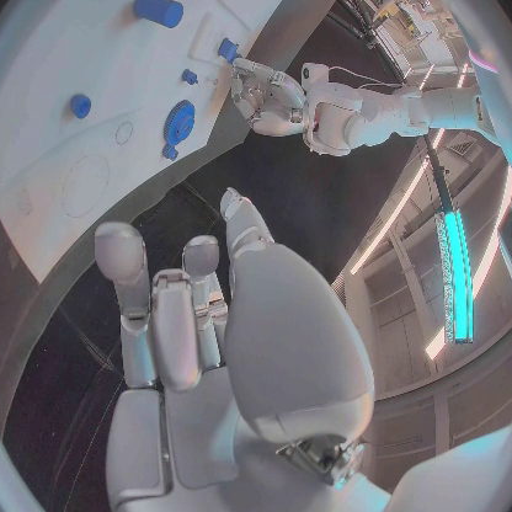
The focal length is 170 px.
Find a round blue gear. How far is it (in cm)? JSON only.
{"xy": [179, 124], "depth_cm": 19.5}
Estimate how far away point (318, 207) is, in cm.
108.4
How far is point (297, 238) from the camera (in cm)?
118.1
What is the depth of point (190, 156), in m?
0.336
